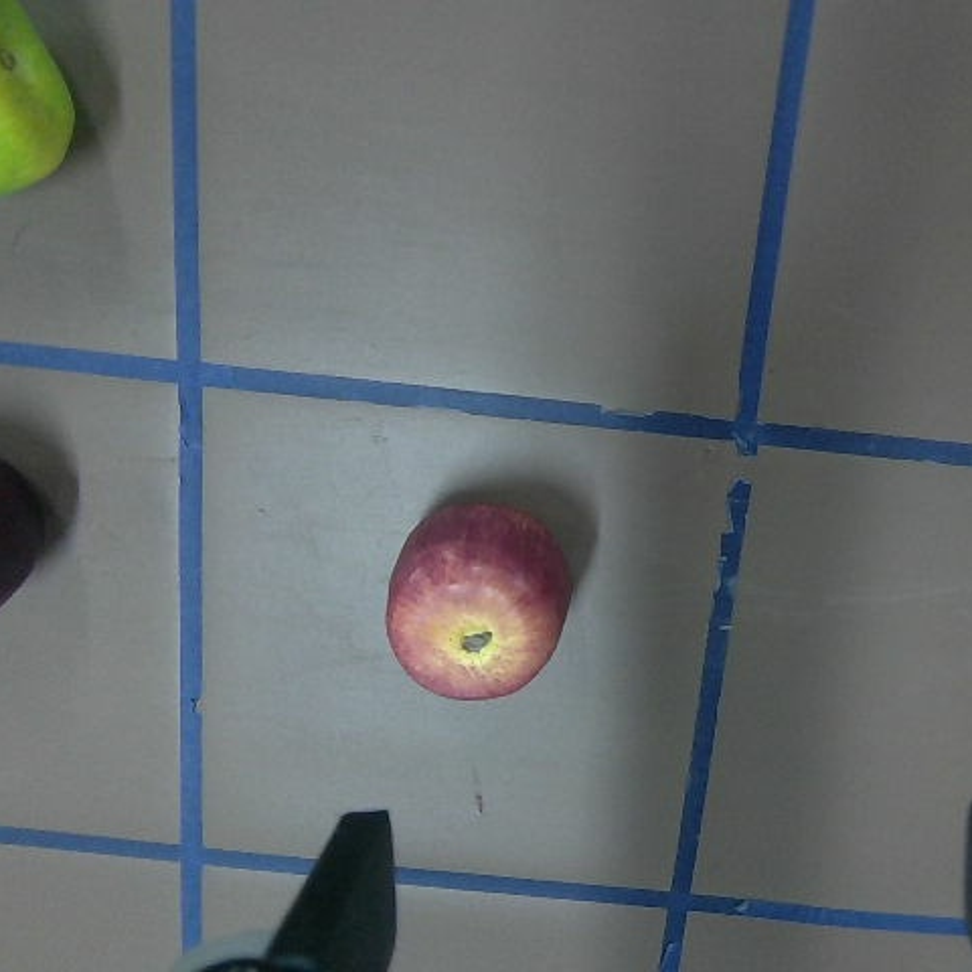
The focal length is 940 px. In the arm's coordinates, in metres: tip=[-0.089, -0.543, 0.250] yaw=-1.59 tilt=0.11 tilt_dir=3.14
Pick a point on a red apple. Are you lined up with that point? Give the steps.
Red apple: pixel (480, 588)
Where the gripper would land: (631, 491)
Offset right in the image: about -0.060 m
Offset up in the image: about -0.022 m
Image right, in the arm's axes = (cos(yaw), sin(yaw)) = (cos(-1.59), sin(-1.59)) = (-0.019, -1.000)
Image up, in the arm's axes = (-sin(yaw), cos(yaw)) = (1.000, -0.019)
Move = offset right * image right + offset up * image up = -0.060 * (-0.019, -1.000) + (-0.022) * (1.000, -0.019) = (-0.021, 0.060) m
Goal = tip + move = (-0.089, -0.543) + (-0.021, 0.060) = (-0.110, -0.483) m
Length of the move = sqrt((-0.021)^2 + 0.060^2) = 0.064 m
Lined up (within 0.02 m)? 0.064 >= 0.02, so no
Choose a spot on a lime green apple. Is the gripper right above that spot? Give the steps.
Lime green apple: pixel (9, 92)
Where the gripper would land: (631, 491)
Offset right in the image: about -0.214 m
Offset up in the image: about 0.161 m
Image right, in the arm's axes = (cos(yaw), sin(yaw)) = (cos(-1.59), sin(-1.59)) = (-0.019, -1.000)
Image up, in the arm's axes = (-sin(yaw), cos(yaw)) = (1.000, -0.019)
Move = offset right * image right + offset up * image up = -0.214 * (-0.019, -1.000) + 0.161 * (1.000, -0.019) = (0.165, 0.211) m
Goal = tip + move = (-0.089, -0.543) + (0.165, 0.211) = (0.076, -0.332) m
Length of the move = sqrt(0.165^2 + 0.211^2) = 0.268 m
Lined up (within 0.02 m)? 0.268 >= 0.02, so no
